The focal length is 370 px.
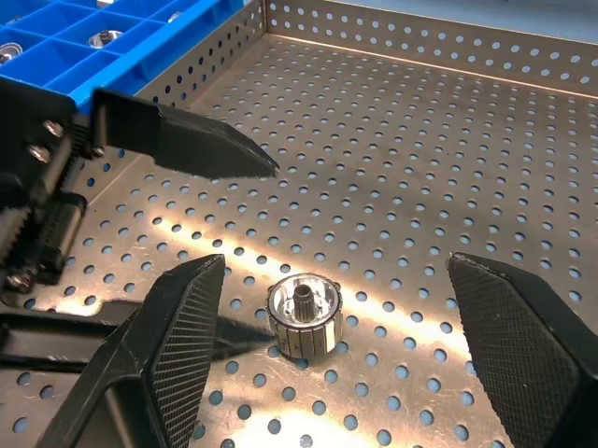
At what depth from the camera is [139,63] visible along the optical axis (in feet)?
0.930

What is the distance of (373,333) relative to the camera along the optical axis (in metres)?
0.208

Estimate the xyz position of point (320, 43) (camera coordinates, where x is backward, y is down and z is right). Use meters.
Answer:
(-0.418, -0.207, 0.030)

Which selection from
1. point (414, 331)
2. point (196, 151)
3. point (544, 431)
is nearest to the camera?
point (544, 431)

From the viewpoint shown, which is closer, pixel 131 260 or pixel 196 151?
pixel 196 151

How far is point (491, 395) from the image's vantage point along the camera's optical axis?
0.079 m

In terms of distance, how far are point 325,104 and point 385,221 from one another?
0.481 feet

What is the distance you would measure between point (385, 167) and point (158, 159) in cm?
19.5

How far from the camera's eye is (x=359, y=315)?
0.214 metres

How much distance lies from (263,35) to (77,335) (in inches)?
16.16

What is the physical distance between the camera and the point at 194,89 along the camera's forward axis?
0.344 meters

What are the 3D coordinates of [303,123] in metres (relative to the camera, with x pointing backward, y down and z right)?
(-0.329, -0.090, 0.008)

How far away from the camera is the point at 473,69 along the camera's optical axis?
374 mm

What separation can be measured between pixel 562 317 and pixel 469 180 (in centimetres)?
23.7

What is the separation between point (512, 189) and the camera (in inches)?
10.89

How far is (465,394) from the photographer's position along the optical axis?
18.8 centimetres

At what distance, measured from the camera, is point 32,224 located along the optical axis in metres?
0.108

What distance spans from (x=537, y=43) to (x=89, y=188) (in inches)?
16.16

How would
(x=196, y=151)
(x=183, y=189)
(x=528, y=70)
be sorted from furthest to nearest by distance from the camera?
1. (x=528, y=70)
2. (x=183, y=189)
3. (x=196, y=151)

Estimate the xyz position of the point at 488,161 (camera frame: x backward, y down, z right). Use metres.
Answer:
(-0.295, -0.051, 0.157)

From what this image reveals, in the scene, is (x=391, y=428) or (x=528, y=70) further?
(x=528, y=70)

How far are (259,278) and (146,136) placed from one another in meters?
0.119

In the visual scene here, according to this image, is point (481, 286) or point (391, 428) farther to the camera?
point (391, 428)
